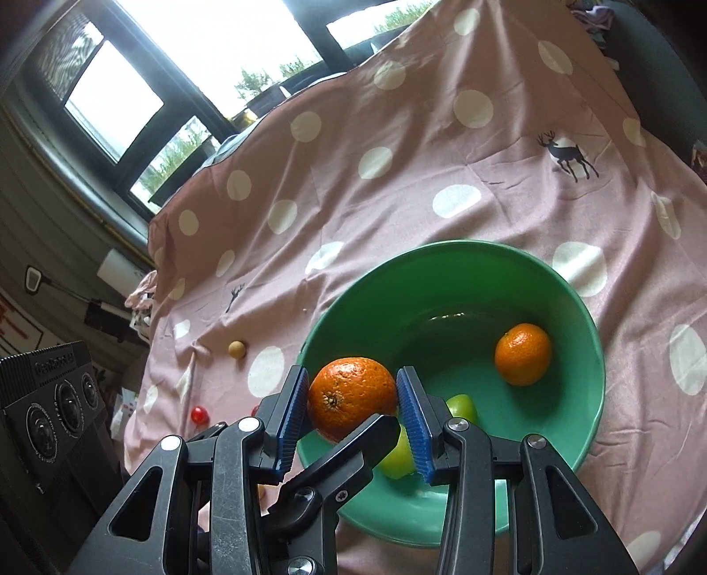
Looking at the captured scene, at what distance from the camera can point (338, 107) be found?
435mm

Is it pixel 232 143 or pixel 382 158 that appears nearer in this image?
pixel 382 158

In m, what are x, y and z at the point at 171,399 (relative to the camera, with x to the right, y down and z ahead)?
(-0.339, 0.179, 0.406)

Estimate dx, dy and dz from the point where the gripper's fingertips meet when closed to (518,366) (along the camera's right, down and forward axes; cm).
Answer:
(11.2, 0.6, 2.9)

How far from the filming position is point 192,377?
37.6 centimetres

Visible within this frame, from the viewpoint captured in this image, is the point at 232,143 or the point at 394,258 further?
the point at 232,143

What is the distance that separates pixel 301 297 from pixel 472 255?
0.213 metres

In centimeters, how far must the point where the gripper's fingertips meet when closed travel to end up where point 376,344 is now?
11.6

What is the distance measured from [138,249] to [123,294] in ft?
0.763

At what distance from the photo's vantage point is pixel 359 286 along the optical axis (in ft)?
0.722

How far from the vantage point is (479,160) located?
335mm

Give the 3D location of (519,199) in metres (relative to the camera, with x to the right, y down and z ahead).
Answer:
(0.206, -0.128, 0.273)

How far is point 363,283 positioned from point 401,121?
14.08 inches

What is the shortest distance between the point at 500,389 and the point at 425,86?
0.480 meters

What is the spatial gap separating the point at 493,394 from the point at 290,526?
18.3cm

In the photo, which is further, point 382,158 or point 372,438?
point 382,158

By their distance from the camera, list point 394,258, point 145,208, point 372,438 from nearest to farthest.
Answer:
1. point 372,438
2. point 394,258
3. point 145,208

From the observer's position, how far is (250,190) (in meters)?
0.531

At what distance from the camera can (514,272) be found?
0.169 metres

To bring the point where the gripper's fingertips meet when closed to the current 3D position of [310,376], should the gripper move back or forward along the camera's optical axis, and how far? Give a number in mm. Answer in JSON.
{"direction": "forward", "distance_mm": 72}

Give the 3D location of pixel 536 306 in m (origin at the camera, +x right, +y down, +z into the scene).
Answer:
(0.135, 0.002, 0.168)

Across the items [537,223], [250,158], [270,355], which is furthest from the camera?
[250,158]

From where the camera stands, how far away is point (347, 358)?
0.399 feet

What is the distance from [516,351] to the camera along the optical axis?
16.0cm

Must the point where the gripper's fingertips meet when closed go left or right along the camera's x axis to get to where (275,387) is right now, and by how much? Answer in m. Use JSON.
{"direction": "left", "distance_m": 0.094}

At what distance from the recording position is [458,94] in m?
0.324

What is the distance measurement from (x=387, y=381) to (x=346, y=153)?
453 mm
